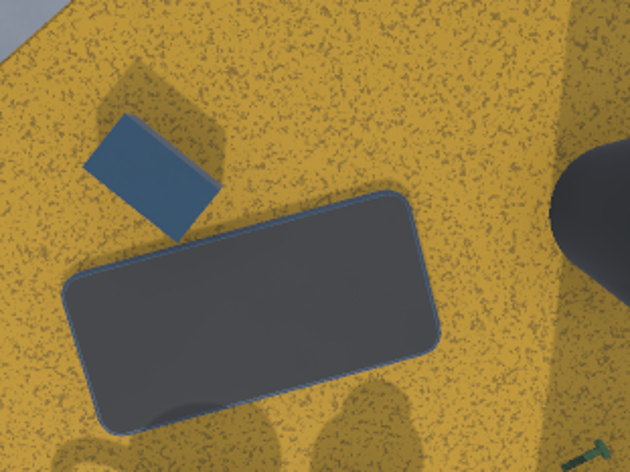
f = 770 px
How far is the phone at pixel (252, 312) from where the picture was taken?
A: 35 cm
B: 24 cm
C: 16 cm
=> A
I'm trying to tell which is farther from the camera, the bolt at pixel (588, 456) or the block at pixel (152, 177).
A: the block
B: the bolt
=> B
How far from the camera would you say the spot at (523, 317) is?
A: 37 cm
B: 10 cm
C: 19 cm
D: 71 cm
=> A
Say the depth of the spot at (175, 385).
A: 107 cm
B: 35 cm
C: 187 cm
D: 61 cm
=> B
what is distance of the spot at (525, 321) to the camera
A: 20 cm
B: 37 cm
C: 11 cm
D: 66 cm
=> B
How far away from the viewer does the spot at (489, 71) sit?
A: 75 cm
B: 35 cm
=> B
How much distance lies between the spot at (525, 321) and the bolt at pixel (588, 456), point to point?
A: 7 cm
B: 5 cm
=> A
